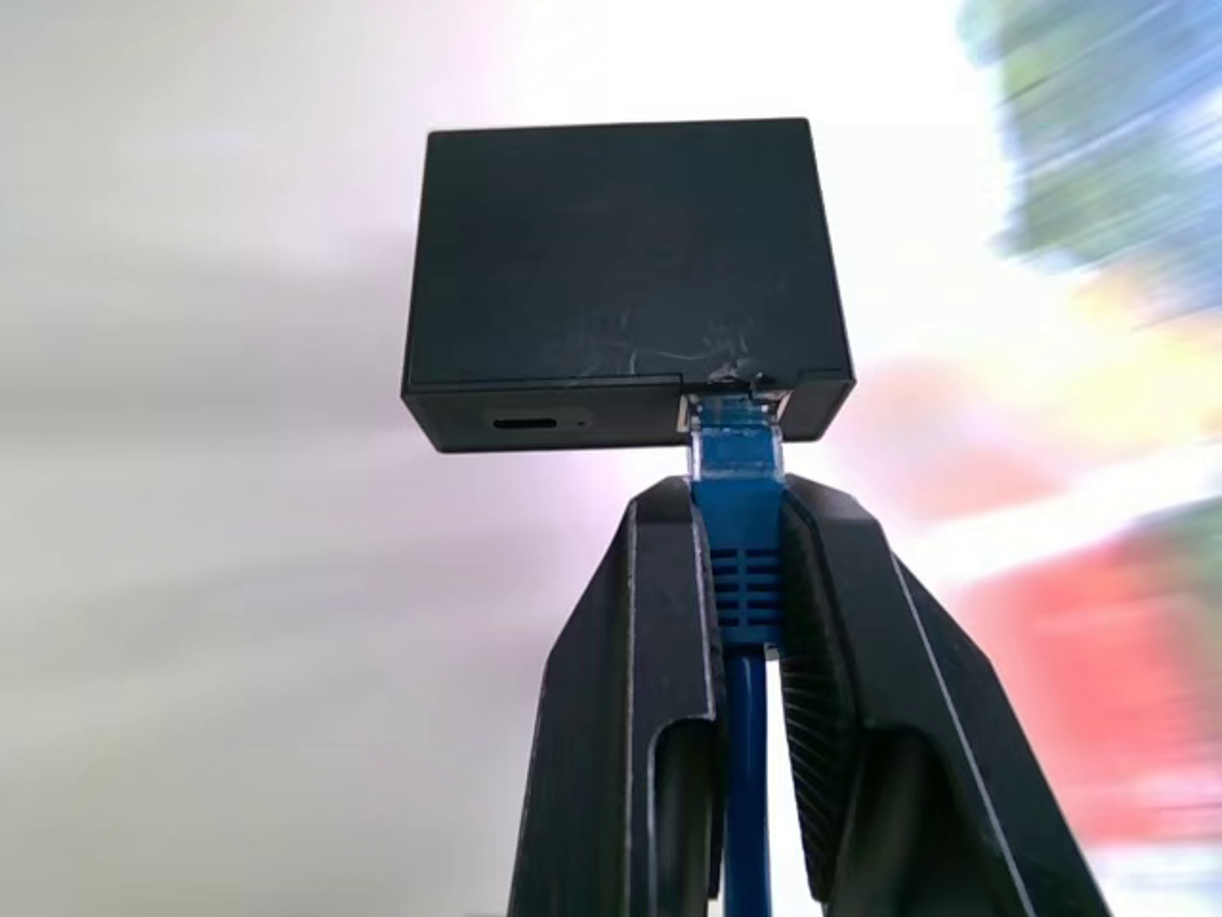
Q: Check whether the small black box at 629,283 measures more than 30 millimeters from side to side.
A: Yes.
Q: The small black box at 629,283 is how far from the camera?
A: 9.9 centimeters.
